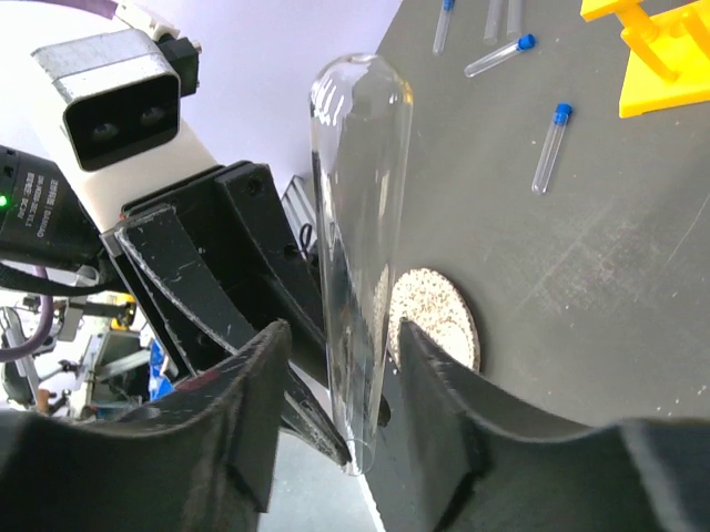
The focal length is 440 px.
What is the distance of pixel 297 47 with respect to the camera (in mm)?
724

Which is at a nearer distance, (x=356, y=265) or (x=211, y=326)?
(x=356, y=265)

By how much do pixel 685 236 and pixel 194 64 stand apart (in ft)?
1.09

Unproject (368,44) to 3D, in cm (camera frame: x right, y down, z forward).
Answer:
(2.4, -39.1, 75.0)

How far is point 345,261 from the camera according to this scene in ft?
0.40

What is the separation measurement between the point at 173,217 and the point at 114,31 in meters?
0.07

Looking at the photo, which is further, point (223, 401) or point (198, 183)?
point (198, 183)

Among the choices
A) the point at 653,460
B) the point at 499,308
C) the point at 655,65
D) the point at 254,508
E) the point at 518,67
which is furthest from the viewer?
the point at 518,67

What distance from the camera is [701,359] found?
28.3 cm

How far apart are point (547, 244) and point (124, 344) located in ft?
9.80

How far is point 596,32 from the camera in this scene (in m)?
0.40

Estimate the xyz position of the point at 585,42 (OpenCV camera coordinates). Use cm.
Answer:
(21.6, -21.3, 40.3)

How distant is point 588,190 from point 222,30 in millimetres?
596

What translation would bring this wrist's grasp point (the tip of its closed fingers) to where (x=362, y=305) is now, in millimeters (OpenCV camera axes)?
(6, -10, -19)

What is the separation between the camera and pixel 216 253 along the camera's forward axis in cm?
18.4

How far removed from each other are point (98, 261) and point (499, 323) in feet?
1.10

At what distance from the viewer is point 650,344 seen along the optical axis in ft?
1.01

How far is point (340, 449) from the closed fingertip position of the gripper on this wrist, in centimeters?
5.2

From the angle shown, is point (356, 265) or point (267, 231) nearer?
point (356, 265)

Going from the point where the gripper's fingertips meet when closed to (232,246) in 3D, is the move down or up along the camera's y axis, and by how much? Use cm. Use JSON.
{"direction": "up", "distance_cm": 3.0}

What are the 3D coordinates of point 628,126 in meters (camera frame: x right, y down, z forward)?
(0.225, -0.118, 0.354)

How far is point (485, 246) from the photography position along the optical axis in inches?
17.70

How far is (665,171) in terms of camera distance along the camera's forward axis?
1.065 ft

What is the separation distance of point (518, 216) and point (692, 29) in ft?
0.62

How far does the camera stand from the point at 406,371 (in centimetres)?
9.7

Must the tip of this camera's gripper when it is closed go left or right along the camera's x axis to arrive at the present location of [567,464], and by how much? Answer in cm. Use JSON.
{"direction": "right", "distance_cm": 1.9}

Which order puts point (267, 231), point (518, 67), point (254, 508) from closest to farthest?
point (254, 508) → point (267, 231) → point (518, 67)
